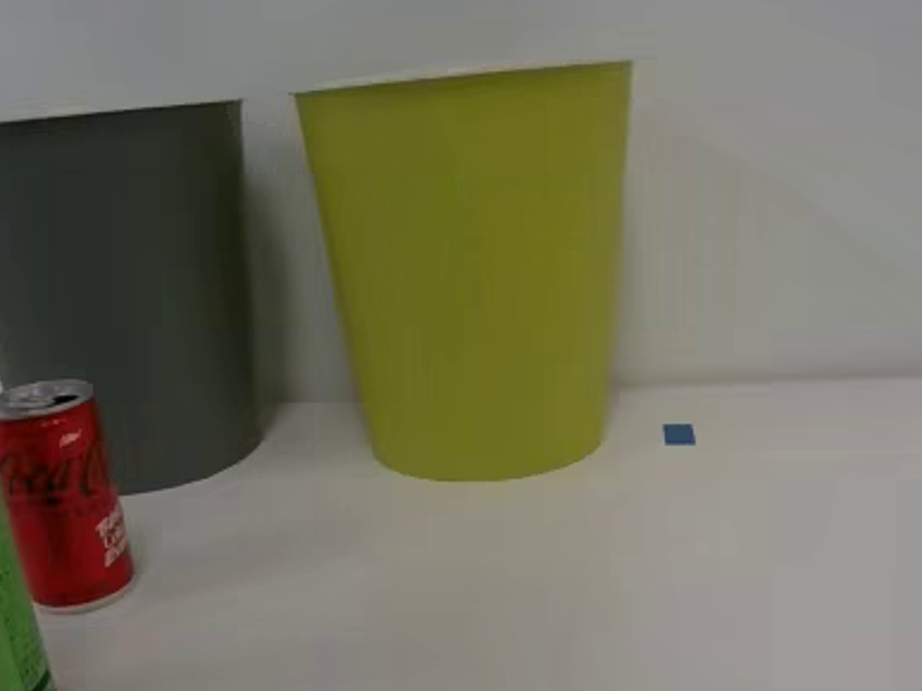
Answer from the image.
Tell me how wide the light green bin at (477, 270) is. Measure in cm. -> ~17.0 cm
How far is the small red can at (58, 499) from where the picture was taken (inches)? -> ~17.0 in
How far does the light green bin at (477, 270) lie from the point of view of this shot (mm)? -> ~507 mm
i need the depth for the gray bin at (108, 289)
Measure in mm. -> ~539 mm
